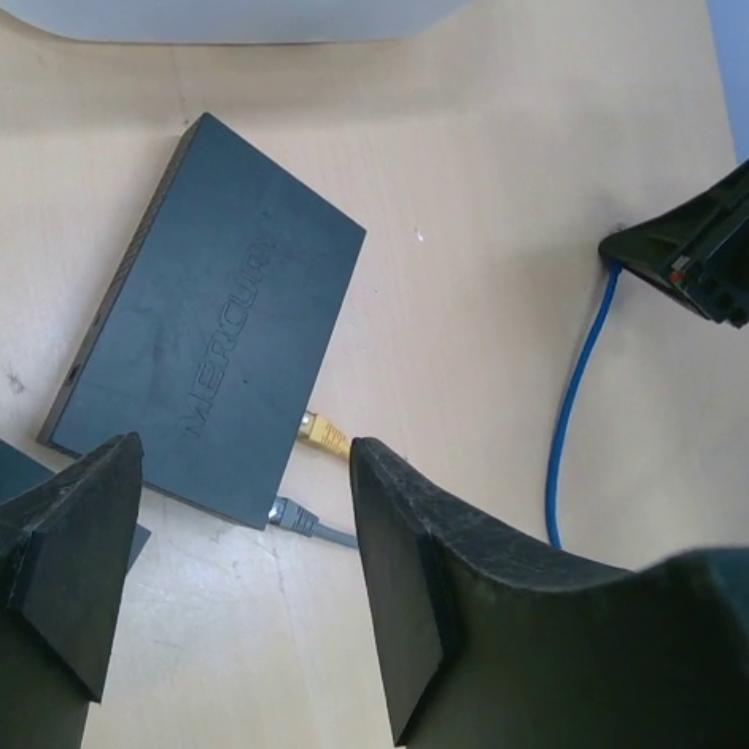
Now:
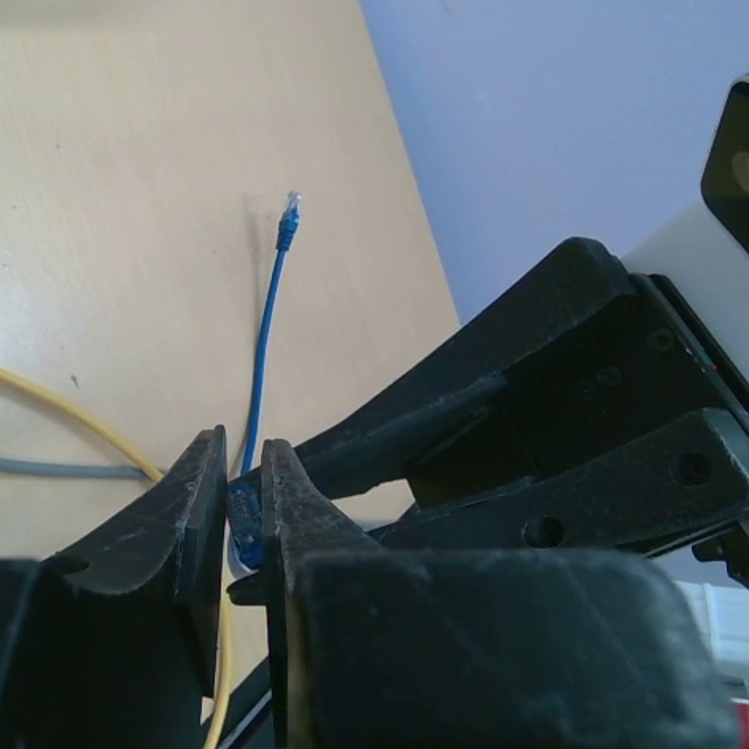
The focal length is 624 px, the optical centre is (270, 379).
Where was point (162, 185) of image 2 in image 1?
[501, 266]
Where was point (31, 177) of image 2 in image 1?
[391, 262]
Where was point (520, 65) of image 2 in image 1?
out of view
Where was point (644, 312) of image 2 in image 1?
moved
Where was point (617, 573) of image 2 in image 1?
on the gripper
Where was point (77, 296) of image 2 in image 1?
[418, 379]
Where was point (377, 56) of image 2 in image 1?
[728, 109]
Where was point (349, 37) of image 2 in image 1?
[698, 91]
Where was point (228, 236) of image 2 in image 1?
[556, 318]
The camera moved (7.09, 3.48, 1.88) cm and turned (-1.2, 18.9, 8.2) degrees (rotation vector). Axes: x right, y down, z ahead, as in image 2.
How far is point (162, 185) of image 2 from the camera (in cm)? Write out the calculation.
Same point in image 1: (501, 266)
Lens distortion: small
Without the rotation = (501, 266) rotated by (1.2, -18.9, -8.2) degrees = (269, 244)
Parallax in x = 269 − 162 = 107 px
Pixels from centre = 269 − 270 = -1 px
Depth = (focal length × move right − pixels from centre × move ahead) / parallax = (624 × 7.09 − (-1) × 1.88) / 107 = (4424.16 − (-1.88)) / 107 = 4426.04 / 107 = 41.4 cm
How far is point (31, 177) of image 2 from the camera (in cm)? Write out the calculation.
Same point in image 1: (391, 262)
Lens distortion: small
Without the rotation = (391, 262) rotated by (1.2, -18.9, -8.2) degrees = (165, 248)
Parallax in x = 165 − 31 = 134 px
Pixels from centre = 165 − 270 = -105 px
Depth = (focal length × move right − pixels from centre × move ahead) / parallax = (624 × 7.09 − (-105) × 1.88) / 134 = (4424.16 − (-197.4)) / 134 = 4621.56 / 134 = 34.5 cm
